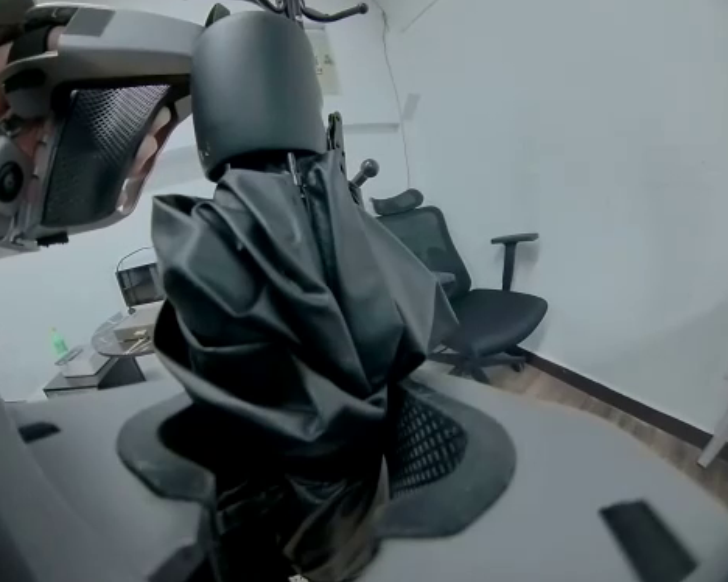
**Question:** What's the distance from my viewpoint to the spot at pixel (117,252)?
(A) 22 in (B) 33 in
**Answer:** B

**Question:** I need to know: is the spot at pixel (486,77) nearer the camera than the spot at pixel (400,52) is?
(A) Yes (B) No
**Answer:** A

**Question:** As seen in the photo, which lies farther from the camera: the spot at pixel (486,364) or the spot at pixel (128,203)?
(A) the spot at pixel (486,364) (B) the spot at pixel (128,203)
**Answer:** A

